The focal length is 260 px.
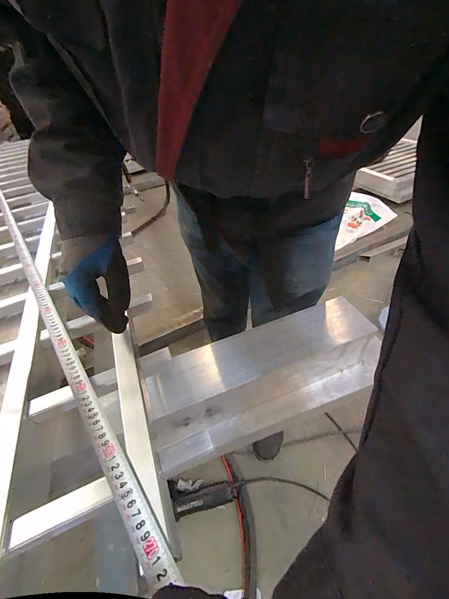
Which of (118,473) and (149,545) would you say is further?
(118,473)

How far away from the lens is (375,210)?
5.885 ft

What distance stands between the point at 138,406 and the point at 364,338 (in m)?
0.395

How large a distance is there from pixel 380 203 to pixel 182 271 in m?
1.432

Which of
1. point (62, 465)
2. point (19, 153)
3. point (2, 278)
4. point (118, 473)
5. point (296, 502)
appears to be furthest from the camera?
point (19, 153)

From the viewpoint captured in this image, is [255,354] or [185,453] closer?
[185,453]

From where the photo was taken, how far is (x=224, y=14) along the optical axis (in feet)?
0.450

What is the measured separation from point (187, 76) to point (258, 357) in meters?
0.388

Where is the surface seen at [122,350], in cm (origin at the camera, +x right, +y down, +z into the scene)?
(-15.0, 7.5, 38.8)

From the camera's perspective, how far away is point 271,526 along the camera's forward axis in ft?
2.578

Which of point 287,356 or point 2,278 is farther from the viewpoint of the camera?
point 2,278

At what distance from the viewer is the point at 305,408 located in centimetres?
48.9

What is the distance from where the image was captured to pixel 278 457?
900 mm

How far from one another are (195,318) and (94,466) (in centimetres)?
93.5

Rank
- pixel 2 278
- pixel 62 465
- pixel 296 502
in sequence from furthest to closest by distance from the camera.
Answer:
pixel 296 502
pixel 2 278
pixel 62 465

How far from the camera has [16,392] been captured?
36.3 centimetres

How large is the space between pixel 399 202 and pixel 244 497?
199.4 cm

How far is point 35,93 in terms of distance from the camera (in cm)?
31.5

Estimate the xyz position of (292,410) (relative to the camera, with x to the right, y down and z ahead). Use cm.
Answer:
(12.7, 20.8, 49.3)

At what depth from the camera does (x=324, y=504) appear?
2.677ft

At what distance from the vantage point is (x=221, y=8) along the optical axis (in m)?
0.136

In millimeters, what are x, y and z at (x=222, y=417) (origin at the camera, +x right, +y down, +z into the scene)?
(-4, 213, 475)

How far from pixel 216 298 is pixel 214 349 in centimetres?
26.8
